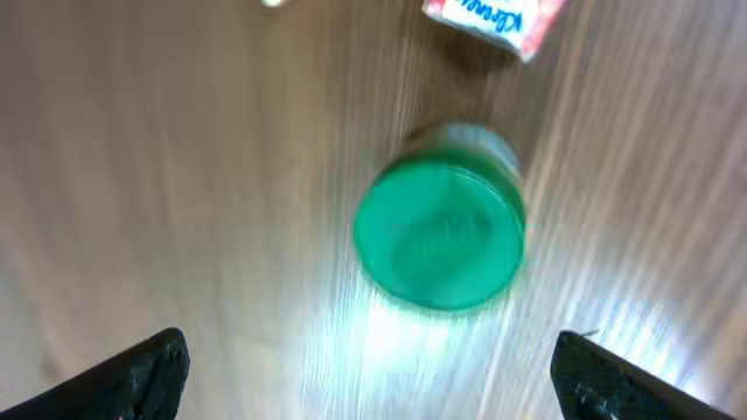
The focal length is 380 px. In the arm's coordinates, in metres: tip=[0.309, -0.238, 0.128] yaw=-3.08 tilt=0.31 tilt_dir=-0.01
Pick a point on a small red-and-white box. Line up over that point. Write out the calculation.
Small red-and-white box: at (490, 18)
Going straight down, the gripper lands at: (413, 249)
Offset right in the picture ~ 0.017 m
Offset up in the picture ~ 0.080 m
Picture right, in the arm's axes = (cos(yaw), sin(yaw)) = (cos(-3.08), sin(-3.08)) = (-0.998, -0.062)
Picture up, in the arm's axes = (-sin(yaw), cos(yaw)) = (0.062, -0.998)
Move = offset right * picture right + offset up * picture up = 0.017 * (-0.998, -0.062) + 0.080 * (0.062, -0.998) = (-0.012, -0.081) m
Target = tip + move = (0.309, -0.238) + (-0.012, -0.081) = (0.297, -0.319) m
Distance to move = sqrt((-0.012)**2 + (-0.081)**2) = 0.082 m
Lined up before the move (within 0.02 m)? 0.082 >= 0.02, so no
